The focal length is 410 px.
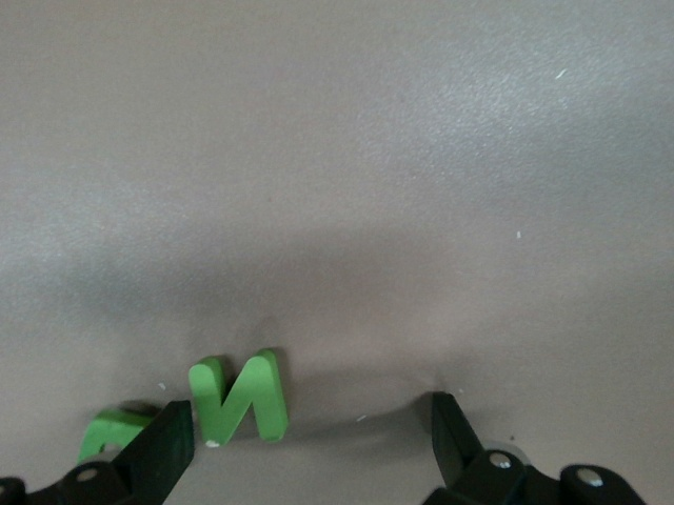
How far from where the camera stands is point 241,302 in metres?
0.14

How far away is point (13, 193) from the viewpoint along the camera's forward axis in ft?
0.47

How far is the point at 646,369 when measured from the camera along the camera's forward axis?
0.461 ft

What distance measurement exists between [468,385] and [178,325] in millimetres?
106

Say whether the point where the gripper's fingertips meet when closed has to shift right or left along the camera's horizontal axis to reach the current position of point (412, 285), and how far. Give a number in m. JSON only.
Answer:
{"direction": "right", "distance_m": 0.036}

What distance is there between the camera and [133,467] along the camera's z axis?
11.0cm

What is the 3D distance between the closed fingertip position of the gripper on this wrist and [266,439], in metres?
0.03

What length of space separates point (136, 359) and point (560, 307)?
0.15 m

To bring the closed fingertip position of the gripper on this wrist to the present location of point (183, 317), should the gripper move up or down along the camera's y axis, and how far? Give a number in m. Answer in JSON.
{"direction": "up", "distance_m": 0.037}

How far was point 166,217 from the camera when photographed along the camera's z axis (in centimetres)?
14.2

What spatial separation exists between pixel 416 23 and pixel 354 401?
13.0cm

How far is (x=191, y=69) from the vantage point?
5.36 inches

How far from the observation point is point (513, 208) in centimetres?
13.6

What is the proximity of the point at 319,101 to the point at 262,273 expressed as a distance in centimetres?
6.1

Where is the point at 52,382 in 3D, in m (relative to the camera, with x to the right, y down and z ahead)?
(-0.108, 0.048, 0.152)

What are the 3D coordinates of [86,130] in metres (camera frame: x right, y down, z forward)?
(-0.088, -0.043, 0.140)

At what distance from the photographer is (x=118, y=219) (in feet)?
0.47

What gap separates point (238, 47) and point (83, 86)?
0.182 ft

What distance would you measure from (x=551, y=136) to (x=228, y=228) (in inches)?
4.44

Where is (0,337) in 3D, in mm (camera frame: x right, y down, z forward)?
(-127, 31, 151)

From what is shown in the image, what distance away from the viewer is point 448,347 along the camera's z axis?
5.63 inches

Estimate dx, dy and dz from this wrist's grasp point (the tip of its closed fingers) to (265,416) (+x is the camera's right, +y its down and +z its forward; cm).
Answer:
(-1.5, -0.3, -2.0)
